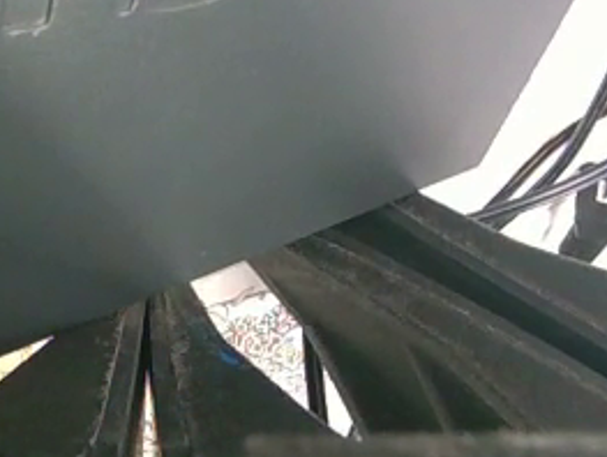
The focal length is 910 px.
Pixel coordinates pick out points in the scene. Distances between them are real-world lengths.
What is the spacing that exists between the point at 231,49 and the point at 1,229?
1.13 inches

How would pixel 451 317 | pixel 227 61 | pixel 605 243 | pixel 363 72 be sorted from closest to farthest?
pixel 227 61
pixel 363 72
pixel 451 317
pixel 605 243

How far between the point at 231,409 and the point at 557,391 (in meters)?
0.07

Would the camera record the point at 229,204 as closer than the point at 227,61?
No

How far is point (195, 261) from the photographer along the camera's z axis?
11.7 centimetres

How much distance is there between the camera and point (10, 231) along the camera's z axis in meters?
0.09

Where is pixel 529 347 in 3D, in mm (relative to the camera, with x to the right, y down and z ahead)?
(33, 17, 143)

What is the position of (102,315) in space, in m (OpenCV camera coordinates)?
(-0.025, 0.011, 0.109)

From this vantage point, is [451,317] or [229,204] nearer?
[229,204]

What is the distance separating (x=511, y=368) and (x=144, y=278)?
0.06 metres

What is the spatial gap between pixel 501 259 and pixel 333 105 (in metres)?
0.05

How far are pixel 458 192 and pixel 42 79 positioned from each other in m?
0.18

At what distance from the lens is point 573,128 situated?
10.46 inches

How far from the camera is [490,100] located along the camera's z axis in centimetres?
14.2

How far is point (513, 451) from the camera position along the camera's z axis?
0.04 metres

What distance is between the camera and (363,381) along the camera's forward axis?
0.535 feet

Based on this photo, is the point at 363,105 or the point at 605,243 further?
the point at 605,243

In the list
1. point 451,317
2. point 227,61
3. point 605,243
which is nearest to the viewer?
point 227,61

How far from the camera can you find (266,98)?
0.10 meters

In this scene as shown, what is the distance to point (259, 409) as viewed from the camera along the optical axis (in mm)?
85

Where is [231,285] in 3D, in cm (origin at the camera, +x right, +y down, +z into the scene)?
(-1.5, 1.1, 18.6)

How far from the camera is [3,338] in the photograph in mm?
98

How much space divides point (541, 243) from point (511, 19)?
211mm
